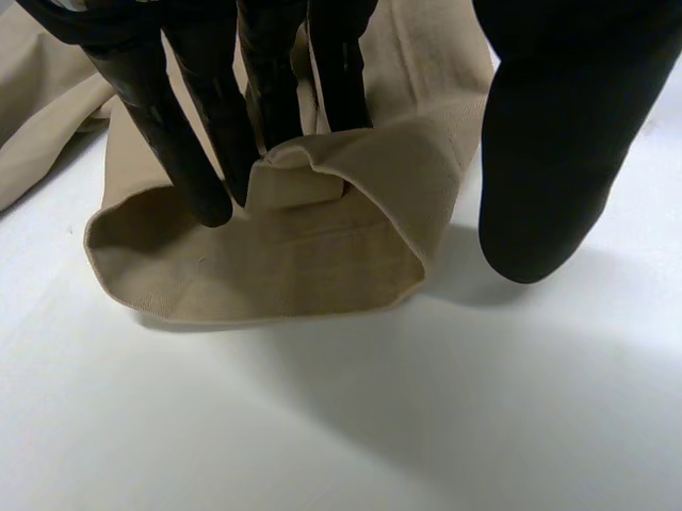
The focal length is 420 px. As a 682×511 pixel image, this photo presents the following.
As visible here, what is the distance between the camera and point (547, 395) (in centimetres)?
10.9

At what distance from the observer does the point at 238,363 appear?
14.5 cm

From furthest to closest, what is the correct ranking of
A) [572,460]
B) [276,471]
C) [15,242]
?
1. [15,242]
2. [276,471]
3. [572,460]

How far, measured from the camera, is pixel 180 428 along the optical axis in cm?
13.9

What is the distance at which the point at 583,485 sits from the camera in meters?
0.097

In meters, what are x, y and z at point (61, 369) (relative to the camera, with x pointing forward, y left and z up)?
(0.172, 0.117, -0.046)

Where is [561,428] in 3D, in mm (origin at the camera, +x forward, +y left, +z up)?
(104, -55, -43)

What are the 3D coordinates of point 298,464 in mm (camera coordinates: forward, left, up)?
(120, 12, -60)

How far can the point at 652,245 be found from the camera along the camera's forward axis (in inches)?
4.67

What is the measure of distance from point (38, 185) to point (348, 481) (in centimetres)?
26.7

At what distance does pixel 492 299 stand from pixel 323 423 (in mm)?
63

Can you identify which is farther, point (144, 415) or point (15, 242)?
point (15, 242)

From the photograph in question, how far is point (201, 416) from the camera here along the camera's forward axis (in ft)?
0.455

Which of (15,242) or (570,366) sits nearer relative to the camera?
(570,366)

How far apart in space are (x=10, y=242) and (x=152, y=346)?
149 millimetres

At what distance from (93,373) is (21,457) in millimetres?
37

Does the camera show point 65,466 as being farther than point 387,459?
Yes

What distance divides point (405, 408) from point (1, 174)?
29.4 cm

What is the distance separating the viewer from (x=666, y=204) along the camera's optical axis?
0.404 feet

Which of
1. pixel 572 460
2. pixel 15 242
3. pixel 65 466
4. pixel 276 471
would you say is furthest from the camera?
pixel 15 242

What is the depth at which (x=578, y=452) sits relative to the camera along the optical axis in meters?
0.101

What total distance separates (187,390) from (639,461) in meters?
0.133

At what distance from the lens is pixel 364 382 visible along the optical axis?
12.7 cm
